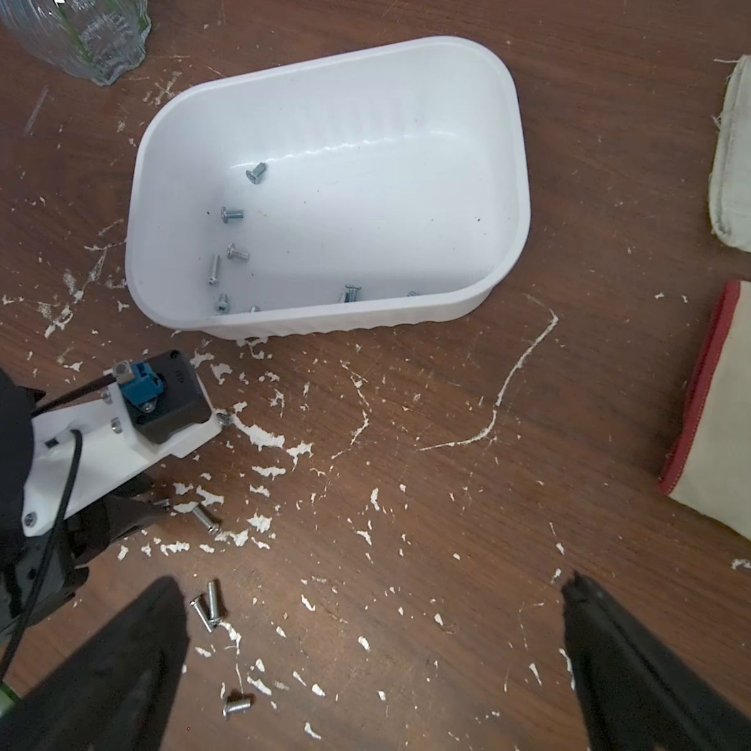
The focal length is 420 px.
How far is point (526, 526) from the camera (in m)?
0.252
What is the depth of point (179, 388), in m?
0.198
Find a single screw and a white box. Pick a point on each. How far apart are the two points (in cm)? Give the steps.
Single screw: pixel (236, 705), depth: about 25.7 cm
White box: pixel (352, 320), depth: about 25.4 cm
Difference across the image: about 23.1 cm
Depth difference = 25.7 - 25.4 = 0.3 cm
Total distance = sqrt(difference across the image^2 + depth difference^2) = sqrt(23.1^2 + 0.3^2) = 23.1 cm
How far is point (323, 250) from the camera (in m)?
0.312
